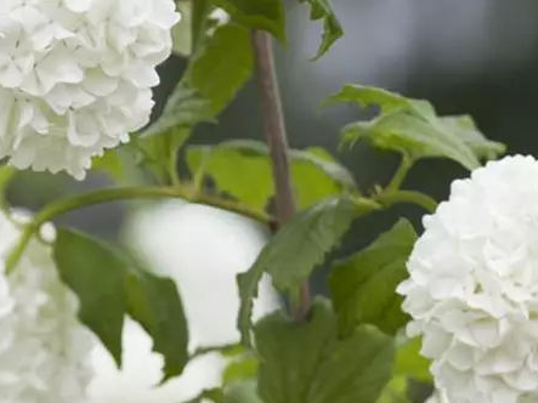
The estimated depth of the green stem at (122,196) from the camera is 57.2cm.
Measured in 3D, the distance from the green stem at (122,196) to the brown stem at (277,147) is 3.9cm.
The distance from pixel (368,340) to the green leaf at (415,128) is 5.2cm.
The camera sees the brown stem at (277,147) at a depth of 56.9cm.
